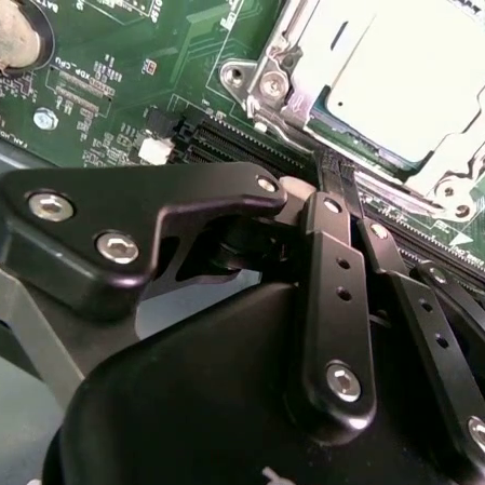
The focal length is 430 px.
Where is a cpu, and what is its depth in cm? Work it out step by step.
Location: (416, 76)
Edges: (353, 49), (479, 109)
Apparent size = √((479 − 353)² + (109 − 49)²) = 140 px
Physical size ≈ 4.4 cm
Depth = focal length × physical size / apparent size = 430 × 4.4 / 140 = 13.5 cm
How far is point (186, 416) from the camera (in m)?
0.061
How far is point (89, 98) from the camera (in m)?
0.147
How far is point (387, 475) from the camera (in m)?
0.067
